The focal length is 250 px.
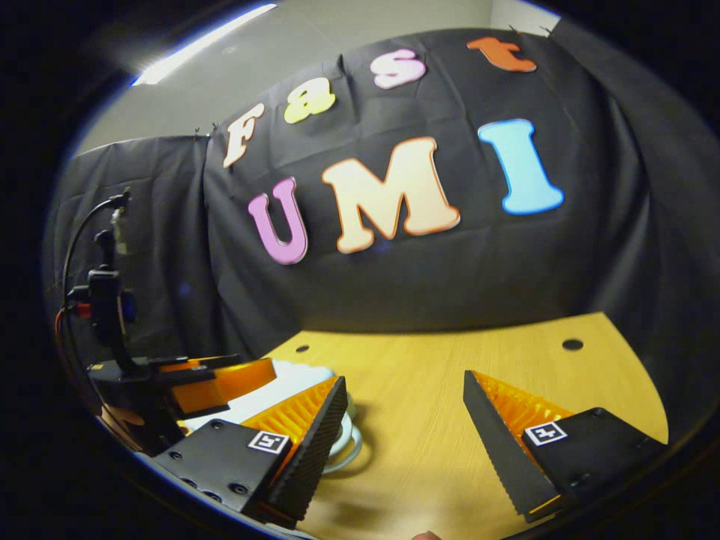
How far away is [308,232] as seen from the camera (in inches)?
31.77

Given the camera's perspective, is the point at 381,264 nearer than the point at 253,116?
Yes

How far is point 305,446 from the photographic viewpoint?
0.070 meters

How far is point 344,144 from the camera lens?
703mm

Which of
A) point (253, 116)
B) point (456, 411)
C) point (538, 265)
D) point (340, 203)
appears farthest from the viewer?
point (253, 116)

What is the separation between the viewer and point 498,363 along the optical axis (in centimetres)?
46.3

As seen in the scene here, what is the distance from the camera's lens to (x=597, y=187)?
1.260 feet

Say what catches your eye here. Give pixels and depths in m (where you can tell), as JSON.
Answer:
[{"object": "pale suitcase", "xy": [288, 385]}, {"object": "wooden table", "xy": [446, 375], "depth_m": 0.488}]

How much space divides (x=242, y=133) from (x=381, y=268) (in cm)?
104.8

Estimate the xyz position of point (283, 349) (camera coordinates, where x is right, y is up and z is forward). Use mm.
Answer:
(-303, -333, 845)

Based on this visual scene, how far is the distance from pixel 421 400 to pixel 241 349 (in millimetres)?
1070

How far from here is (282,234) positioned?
33.57 inches

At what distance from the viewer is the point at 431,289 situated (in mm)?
676

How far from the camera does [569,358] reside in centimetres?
36.5

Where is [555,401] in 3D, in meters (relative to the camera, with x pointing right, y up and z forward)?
(0.355, -0.288, 0.276)

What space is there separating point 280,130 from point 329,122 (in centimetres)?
24.9

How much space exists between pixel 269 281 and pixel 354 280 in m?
0.403

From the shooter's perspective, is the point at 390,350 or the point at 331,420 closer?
the point at 331,420
